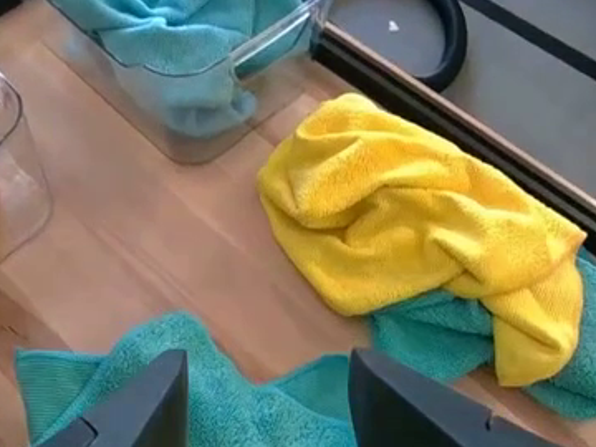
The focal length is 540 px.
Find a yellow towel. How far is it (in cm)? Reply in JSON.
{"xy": [401, 221], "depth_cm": 36.3}
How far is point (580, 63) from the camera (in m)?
1.62
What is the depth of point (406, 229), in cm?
36.2
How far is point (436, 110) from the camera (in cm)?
43.6
